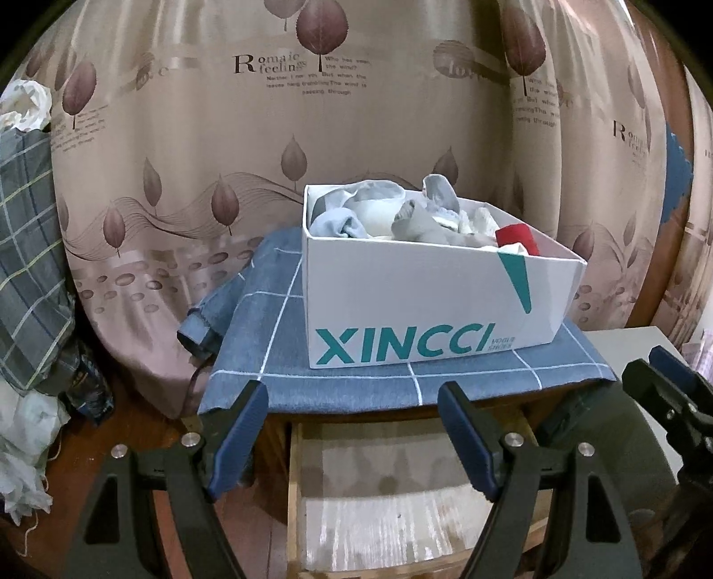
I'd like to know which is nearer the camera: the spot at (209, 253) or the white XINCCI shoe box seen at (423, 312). The white XINCCI shoe box seen at (423, 312).
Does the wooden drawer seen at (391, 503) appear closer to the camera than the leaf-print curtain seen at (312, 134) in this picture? Yes.
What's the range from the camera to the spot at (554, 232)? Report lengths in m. About 0.351 m.
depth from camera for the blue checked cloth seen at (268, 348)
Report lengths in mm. About 242 mm.
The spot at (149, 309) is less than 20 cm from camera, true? No.
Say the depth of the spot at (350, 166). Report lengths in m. About 0.472 m.
